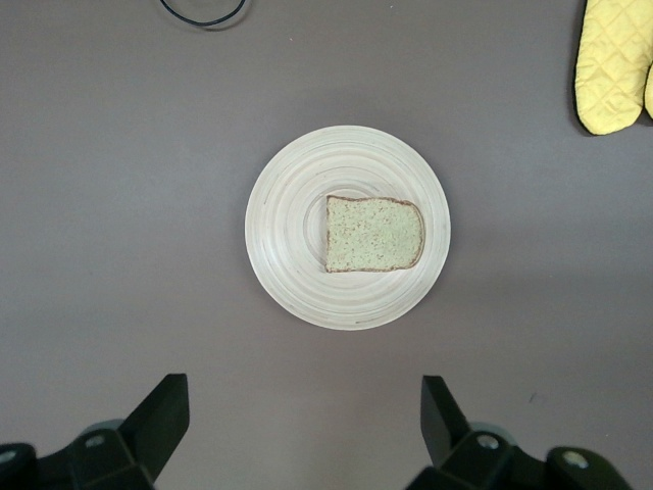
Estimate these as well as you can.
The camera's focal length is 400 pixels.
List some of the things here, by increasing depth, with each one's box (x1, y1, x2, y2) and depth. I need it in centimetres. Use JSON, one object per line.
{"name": "yellow oven mitt", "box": [575, 0, 653, 135], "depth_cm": 56.8}
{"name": "bread slice", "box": [325, 195, 424, 273], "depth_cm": 58.9}
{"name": "white round plate", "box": [245, 126, 450, 330], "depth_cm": 60.8}

